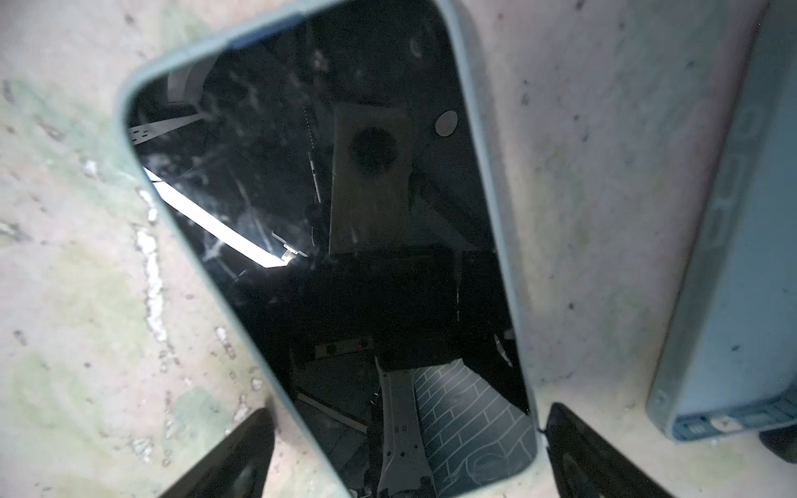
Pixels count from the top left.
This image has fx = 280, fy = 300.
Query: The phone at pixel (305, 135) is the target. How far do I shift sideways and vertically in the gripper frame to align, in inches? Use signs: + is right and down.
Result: (-0.9, -3.2)
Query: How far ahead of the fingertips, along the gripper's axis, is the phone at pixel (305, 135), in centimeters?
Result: 1.6
